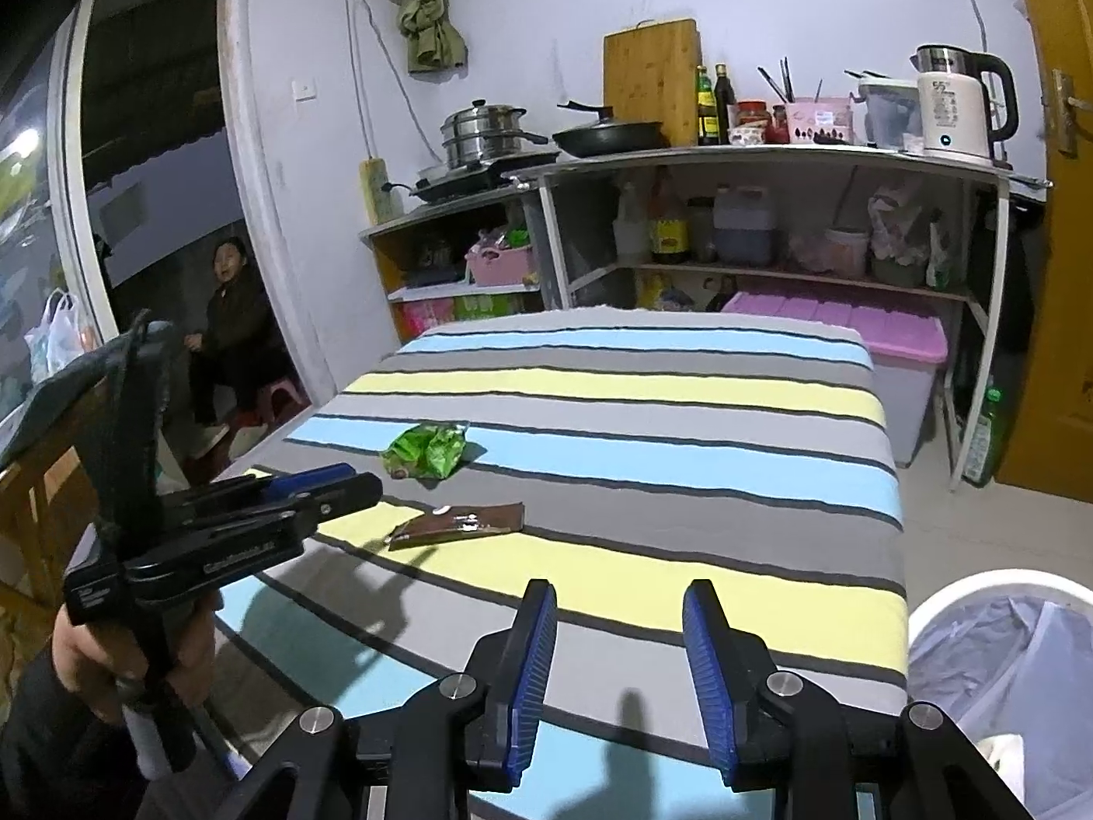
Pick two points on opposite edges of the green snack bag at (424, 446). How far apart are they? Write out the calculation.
Physical span ≈ 4.5 cm
Opposite edges: (417, 481), (429, 423)
Span in the image = √((429 - 417)² + (481 - 423)²) = 59 px
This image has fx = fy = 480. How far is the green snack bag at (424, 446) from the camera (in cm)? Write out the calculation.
Depth = focal length × physical span / span in the image = 480 × 4.5 / 59 = 36.6 cm
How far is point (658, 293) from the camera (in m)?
1.372
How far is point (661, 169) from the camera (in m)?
1.094
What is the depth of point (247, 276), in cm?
140.5
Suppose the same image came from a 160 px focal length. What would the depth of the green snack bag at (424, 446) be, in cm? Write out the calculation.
Depth = focal length × physical span / span in the image = 160 × 4.5 / 59 = 12.2 cm
